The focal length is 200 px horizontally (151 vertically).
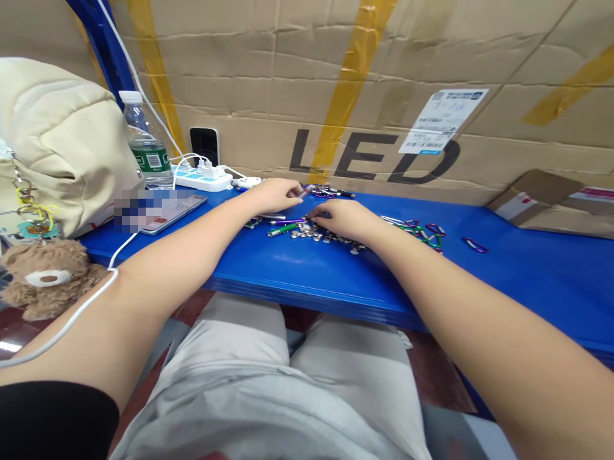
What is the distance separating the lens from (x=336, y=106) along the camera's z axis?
1.369 feet

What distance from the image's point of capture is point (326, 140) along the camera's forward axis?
1.533ft

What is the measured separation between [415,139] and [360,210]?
0.947 ft

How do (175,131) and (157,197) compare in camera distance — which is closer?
(157,197)

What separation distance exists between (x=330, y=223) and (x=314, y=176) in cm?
26.4

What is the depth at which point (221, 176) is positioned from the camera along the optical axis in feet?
1.435

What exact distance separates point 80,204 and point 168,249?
5.65 inches

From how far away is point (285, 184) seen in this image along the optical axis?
0.317 m

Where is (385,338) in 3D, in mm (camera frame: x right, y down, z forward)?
(159, 309, 496)

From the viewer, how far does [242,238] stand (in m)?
0.308

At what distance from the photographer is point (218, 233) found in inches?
8.66

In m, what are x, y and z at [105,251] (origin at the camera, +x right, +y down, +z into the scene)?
(-0.335, 0.049, 0.263)

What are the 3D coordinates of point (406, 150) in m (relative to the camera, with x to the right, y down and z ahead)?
(0.193, -0.217, 0.488)

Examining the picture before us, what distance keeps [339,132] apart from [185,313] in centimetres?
108.4

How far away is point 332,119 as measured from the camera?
43.5 centimetres

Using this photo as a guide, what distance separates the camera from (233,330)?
37.5 cm

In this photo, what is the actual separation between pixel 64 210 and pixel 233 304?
15.39 inches

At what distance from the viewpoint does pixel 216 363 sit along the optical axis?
1.051 feet

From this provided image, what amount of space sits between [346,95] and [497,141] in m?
0.303
